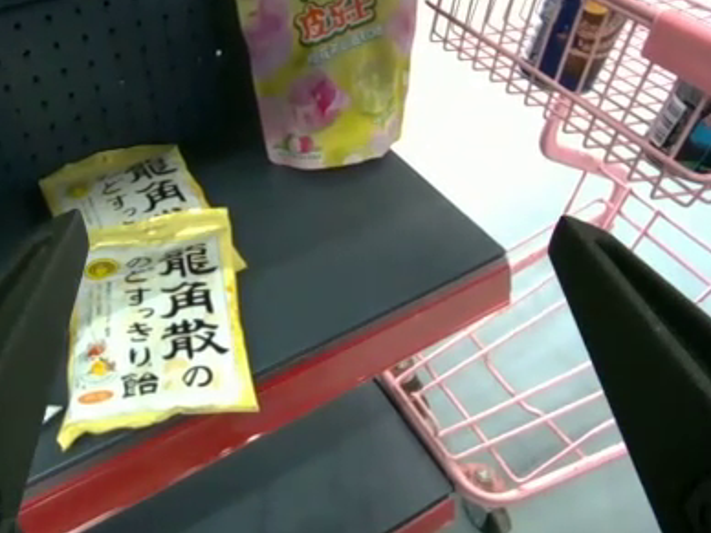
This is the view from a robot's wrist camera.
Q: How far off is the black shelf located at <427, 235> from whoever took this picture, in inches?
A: 21.3
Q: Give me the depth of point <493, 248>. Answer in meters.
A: 0.536
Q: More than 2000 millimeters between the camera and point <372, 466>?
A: No.
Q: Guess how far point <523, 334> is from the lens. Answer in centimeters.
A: 112.4
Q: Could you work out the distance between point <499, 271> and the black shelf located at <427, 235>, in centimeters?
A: 6.7
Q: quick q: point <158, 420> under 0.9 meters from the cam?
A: Yes.
